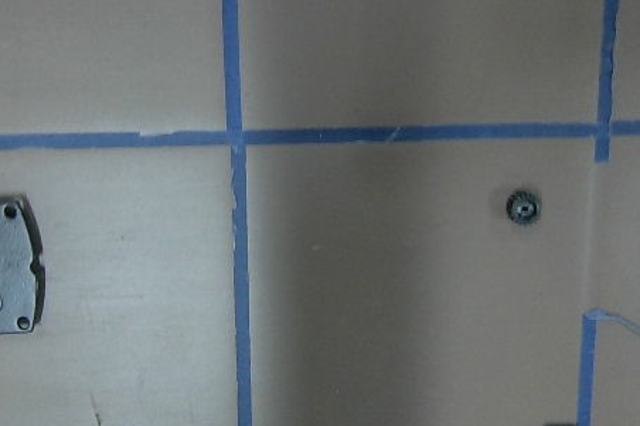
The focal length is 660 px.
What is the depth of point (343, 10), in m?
0.421
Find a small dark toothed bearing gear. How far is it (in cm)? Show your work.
Position in the image: (523, 205)
Opposite edges: (520, 224), (526, 191)
Apparent span = sqrt((526 - 520)^2 + (224 - 191)^2) = 34 px
Real span: about 2.3 cm
Distance = focal length * real span / apparent span = 660 * 2.3 / 34 = 44.6 cm
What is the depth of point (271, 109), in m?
0.430
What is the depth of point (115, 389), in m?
0.461
